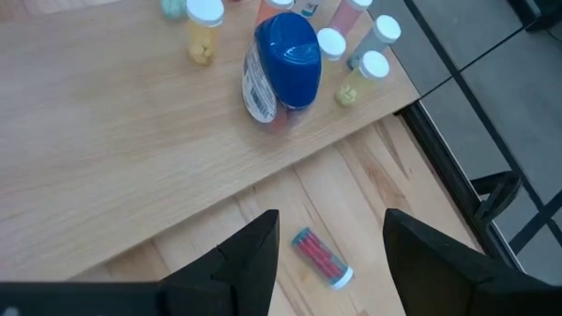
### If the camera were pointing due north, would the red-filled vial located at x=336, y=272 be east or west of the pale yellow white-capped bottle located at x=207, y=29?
east

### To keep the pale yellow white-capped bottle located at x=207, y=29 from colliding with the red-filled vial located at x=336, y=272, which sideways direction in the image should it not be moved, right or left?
right

